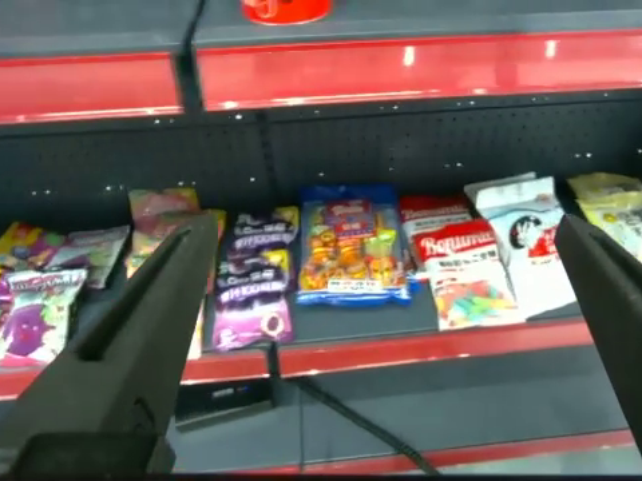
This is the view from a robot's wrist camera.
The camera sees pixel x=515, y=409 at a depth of 0.891 m.
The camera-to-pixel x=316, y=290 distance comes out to 0.611 m.
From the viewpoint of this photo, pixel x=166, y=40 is 0.305 m away.
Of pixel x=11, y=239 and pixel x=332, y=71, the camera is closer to pixel x=332, y=71.
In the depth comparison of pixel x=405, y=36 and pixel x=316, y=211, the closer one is pixel x=405, y=36.
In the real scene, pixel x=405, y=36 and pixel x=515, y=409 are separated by 0.855 m, point to point.
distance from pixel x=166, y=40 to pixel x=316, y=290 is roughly 0.380 m
